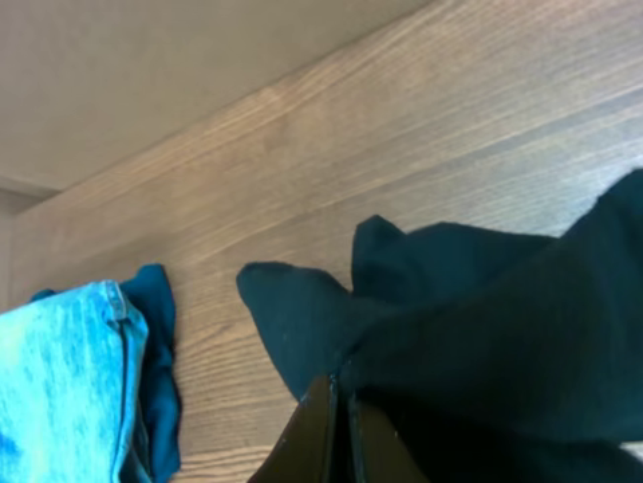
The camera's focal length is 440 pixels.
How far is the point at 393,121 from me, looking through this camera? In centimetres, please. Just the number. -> 41.4
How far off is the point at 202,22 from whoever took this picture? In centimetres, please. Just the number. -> 40.1
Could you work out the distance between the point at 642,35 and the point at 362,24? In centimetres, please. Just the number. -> 24.3
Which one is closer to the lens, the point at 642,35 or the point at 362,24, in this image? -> point at 642,35
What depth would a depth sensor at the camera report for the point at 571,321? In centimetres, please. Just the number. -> 25.7
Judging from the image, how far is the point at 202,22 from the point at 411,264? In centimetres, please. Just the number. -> 28.8
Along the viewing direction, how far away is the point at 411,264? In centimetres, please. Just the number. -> 35.5
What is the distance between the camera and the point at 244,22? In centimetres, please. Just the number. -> 40.8
